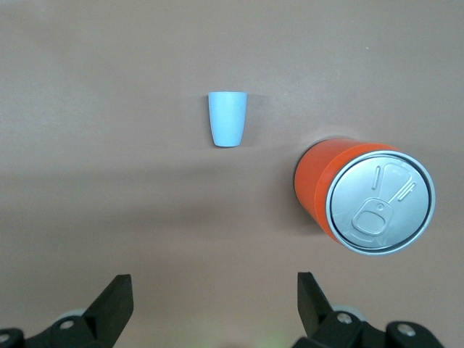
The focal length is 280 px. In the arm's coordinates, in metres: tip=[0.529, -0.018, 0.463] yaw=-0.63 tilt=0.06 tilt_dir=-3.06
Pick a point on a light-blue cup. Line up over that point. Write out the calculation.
Light-blue cup: at (228, 105)
Going straight down, the gripper lands at: (236, 169)
Gap right in the image ≈ -0.013 m
Gap up in the image ≈ 0.132 m
Image right, in the arm's axes = (cos(yaw), sin(yaw)) = (cos(-0.63), sin(-0.63)) = (0.808, -0.589)
Image up, in the arm's axes = (-sin(yaw), cos(yaw)) = (0.589, 0.808)
Move = gap right * image right + gap up * image up = -0.013 * (0.808, -0.589) + 0.132 * (0.589, 0.808) = (0.067, 0.114) m
Target = tip + move = (0.529, -0.018) + (0.067, 0.114) = (0.596, 0.096) m
Length of the move = sqrt(0.067^2 + 0.114^2) = 0.132 m
Lined up to begin with (within 0.02 m)? 0.132 >= 0.02, so no
